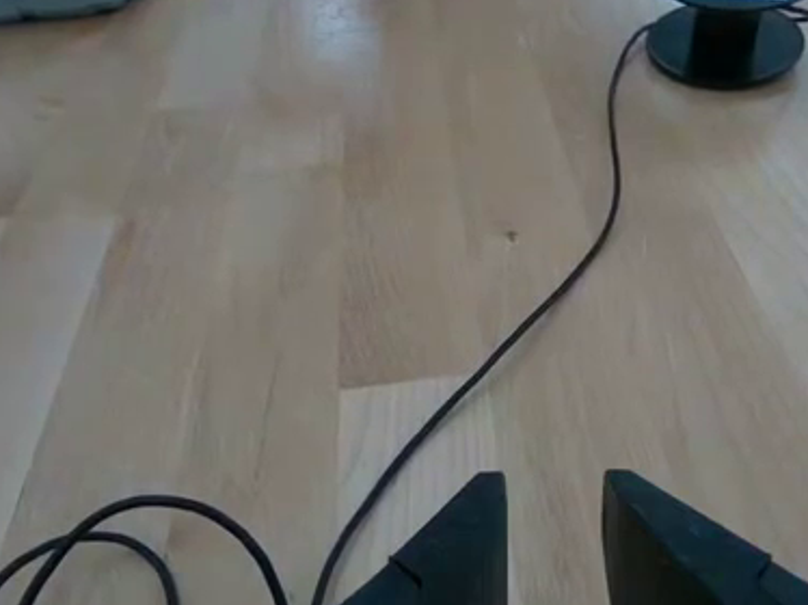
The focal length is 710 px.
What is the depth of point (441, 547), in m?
0.077
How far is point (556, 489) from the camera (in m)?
0.184
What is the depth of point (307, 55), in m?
0.340
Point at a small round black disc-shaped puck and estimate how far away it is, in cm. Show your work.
Location: (709, 68)
Opposite edges: (646, 45), (802, 53)
Apparent size = sqrt((802 - 646)^2 + (53 - 45)^2) = 156 px
Real size: about 6.8 cm
Depth = focal length * real size / apparent size = 710 * 6.8 / 156 = 30.9 cm
